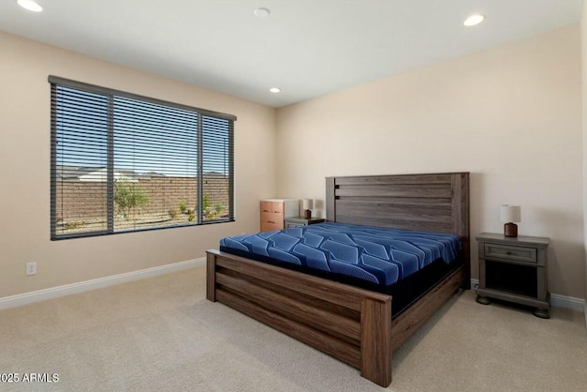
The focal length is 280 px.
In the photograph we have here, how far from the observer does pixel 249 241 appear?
8.88 ft

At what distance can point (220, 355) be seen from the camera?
6.30 feet

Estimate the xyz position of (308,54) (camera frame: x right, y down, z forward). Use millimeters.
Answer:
(169, -1599, 3205)

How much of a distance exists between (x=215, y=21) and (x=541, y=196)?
11.5 ft

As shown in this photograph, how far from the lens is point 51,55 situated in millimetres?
2931

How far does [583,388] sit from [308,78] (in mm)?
3808

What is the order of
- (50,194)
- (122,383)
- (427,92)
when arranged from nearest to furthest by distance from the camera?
1. (122,383)
2. (50,194)
3. (427,92)

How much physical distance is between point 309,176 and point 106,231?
2.99 metres

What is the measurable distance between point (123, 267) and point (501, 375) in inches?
148

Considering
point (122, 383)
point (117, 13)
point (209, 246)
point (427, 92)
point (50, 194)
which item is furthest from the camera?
point (209, 246)

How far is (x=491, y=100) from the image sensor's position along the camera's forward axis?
3047 mm

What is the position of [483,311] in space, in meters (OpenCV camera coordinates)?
(1.73, 1.05, 2.59)

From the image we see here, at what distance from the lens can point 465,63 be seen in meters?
3.21

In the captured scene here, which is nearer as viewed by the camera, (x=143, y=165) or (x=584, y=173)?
(x=584, y=173)

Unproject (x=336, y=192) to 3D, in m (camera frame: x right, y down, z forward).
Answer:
(0.65, -0.05, 4.29)

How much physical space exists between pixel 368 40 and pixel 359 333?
2.70 metres

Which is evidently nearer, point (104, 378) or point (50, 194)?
point (104, 378)

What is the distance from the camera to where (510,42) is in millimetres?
2927

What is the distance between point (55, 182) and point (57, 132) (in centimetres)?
53

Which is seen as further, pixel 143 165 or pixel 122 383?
pixel 143 165

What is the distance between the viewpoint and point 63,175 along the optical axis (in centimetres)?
303

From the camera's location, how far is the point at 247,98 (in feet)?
15.7

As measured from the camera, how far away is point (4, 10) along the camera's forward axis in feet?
7.78
